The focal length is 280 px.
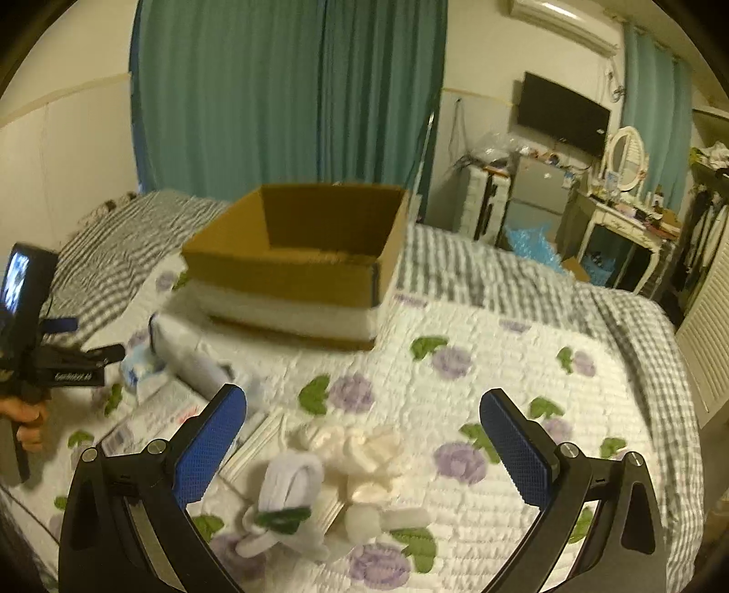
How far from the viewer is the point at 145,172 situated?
27.05 inches

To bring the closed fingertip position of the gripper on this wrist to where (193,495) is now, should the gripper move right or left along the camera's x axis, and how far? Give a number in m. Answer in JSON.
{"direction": "left", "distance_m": 0.051}

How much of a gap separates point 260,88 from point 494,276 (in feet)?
5.11

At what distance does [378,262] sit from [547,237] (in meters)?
1.79

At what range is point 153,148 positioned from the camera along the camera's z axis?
0.72 meters

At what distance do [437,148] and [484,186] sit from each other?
56.4 centimetres

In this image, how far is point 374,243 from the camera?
0.40m

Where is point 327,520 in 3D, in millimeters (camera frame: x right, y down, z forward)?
(-26, 154, 158)

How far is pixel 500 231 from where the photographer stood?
5.191ft

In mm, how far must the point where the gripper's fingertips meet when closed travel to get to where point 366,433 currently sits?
117

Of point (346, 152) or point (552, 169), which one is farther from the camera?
point (346, 152)

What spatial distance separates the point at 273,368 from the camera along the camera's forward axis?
279mm

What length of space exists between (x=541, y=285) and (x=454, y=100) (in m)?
1.79

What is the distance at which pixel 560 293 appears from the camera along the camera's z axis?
412 millimetres

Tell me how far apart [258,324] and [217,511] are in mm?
193

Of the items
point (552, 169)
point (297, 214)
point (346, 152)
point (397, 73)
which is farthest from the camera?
point (346, 152)

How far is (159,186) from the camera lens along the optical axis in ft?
2.70

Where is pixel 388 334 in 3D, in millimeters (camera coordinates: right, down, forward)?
(28, 31, 315)

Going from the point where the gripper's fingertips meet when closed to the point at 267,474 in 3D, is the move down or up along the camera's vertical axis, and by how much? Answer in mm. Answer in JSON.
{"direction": "down", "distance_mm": 73}

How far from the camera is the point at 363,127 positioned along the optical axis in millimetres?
1840

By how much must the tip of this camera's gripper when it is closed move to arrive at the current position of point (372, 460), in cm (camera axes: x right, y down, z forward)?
(0.5, 6.6, 3.9)

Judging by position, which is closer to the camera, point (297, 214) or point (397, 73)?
point (297, 214)

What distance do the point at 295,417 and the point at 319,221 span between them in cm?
27.9

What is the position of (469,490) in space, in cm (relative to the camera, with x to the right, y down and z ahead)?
(8.6, 15.1, 18.3)

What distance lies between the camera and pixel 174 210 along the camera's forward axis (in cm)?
58.4

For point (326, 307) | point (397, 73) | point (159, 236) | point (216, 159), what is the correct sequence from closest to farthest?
point (326, 307), point (159, 236), point (216, 159), point (397, 73)
